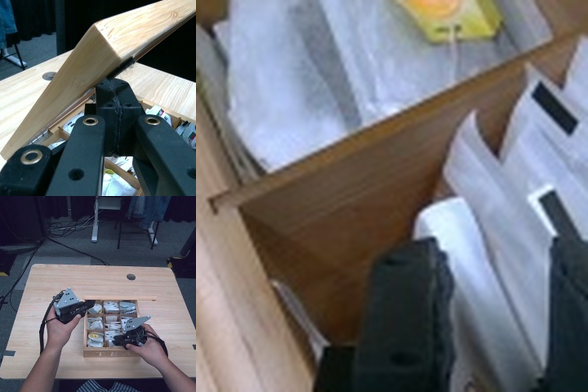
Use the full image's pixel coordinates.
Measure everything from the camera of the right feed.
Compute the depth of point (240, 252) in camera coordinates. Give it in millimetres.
roughly 112 millimetres
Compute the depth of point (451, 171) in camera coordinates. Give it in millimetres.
roughly 124 millimetres
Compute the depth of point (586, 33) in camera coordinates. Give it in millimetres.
roughly 123 millimetres
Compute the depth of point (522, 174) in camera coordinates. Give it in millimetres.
roughly 120 millimetres
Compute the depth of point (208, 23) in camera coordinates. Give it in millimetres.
roughly 168 millimetres
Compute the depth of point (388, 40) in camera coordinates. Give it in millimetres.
roughly 138 millimetres
